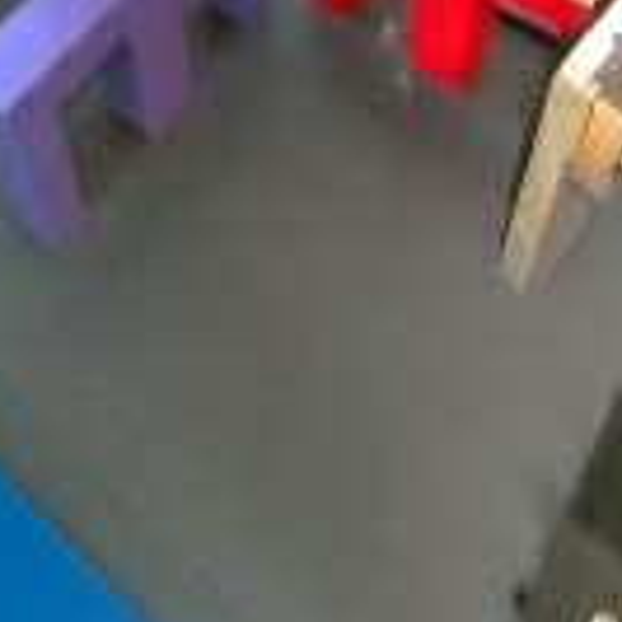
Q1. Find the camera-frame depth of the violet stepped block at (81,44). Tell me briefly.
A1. 28.5cm from the camera.

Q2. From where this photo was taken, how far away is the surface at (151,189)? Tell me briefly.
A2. That's 33.6cm.

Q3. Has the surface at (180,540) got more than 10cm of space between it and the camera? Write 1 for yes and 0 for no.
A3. 1

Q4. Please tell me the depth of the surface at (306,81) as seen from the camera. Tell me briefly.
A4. 36.2cm from the camera.

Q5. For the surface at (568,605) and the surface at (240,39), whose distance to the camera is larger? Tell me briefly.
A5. The surface at (240,39) is further away.

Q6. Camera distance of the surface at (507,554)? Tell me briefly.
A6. Somewhere near 26.5cm.

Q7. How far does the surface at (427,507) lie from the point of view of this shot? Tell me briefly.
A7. It's about 27.3cm away.

